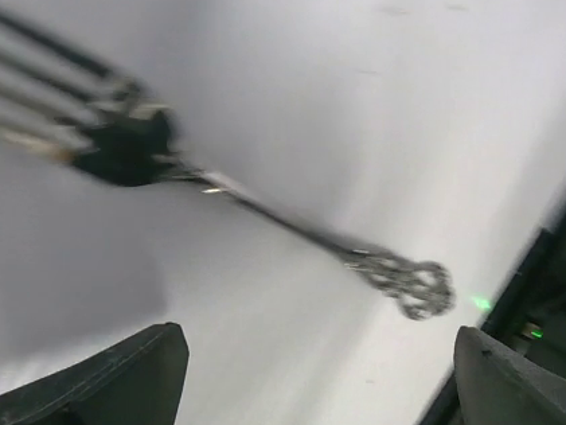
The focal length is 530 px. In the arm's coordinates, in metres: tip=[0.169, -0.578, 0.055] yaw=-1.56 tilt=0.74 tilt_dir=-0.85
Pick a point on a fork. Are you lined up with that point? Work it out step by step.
Fork: pixel (114, 135)
Going straight down, the gripper lands at: (268, 292)
Gap right in the image ~ -0.040 m
Gap up in the image ~ 0.055 m
Image right, in the arm's axes = (cos(yaw), sin(yaw)) = (cos(-1.56), sin(-1.56)) = (0.011, -1.000)
Image up, in the arm's axes = (-sin(yaw), cos(yaw)) = (1.000, 0.011)
Move = gap right * image right + gap up * image up = -0.040 * (0.011, -1.000) + 0.055 * (1.000, 0.011) = (0.055, 0.041) m
Goal = tip + move = (0.169, -0.578) + (0.055, 0.041) = (0.224, -0.537) m
Distance to move = sqrt(0.055**2 + 0.041**2) = 0.069 m
Lined up (within 0.02 m)? 0.069 >= 0.02, so no
